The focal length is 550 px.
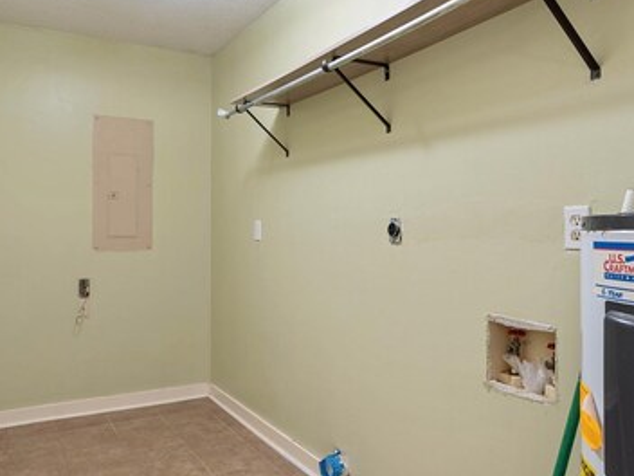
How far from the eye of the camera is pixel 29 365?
136 inches

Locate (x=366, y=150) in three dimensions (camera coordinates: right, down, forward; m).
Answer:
(0.21, -0.39, 2.44)

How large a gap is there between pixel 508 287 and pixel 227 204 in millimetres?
2387

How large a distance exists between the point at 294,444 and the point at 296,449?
0.03m

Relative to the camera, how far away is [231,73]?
148 inches

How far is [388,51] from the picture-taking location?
212 centimetres

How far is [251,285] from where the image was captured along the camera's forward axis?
349cm

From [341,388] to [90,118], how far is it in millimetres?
2464

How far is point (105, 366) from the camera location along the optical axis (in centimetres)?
370

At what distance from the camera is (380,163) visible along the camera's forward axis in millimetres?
2354

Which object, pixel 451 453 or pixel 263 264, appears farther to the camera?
pixel 263 264

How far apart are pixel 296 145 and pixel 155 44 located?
5.16ft

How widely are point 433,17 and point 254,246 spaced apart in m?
2.04

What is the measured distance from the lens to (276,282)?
10.5ft

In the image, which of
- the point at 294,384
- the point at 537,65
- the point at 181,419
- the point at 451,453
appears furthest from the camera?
the point at 181,419

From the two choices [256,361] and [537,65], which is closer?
[537,65]

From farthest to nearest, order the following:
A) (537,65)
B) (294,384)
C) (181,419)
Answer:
(181,419)
(294,384)
(537,65)

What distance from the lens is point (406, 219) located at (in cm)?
222

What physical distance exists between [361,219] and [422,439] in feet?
3.07

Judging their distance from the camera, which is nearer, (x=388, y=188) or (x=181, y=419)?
(x=388, y=188)

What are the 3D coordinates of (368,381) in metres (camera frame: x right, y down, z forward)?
(0.22, 0.63, 2.44)

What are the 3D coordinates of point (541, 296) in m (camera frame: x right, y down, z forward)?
(0.67, 0.18, 1.71)

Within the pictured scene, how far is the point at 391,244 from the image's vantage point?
2293mm
